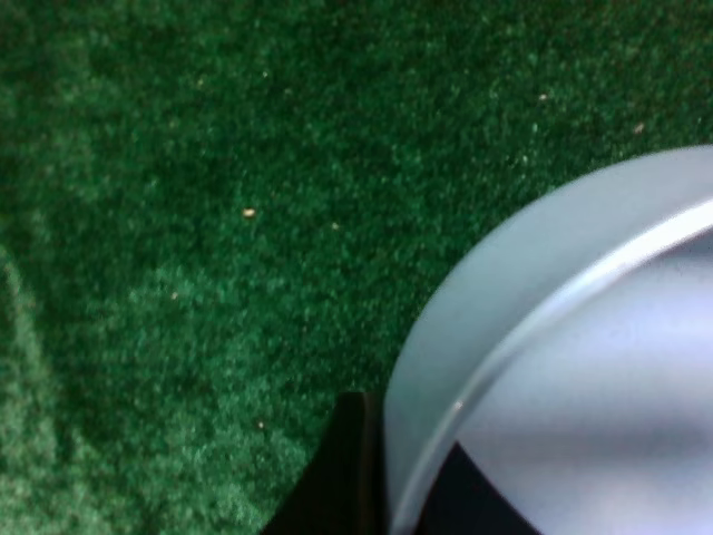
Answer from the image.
Query: What's the distance from my viewpoint to the surface at (69,311)?
Result: 15.4 centimeters
Query: What distance is the surface at (146,377) from the camera at?
Result: 15.5 centimeters
Query: So how far away from us is the surface at (676,83) in this picture?
Result: 12.5 centimeters
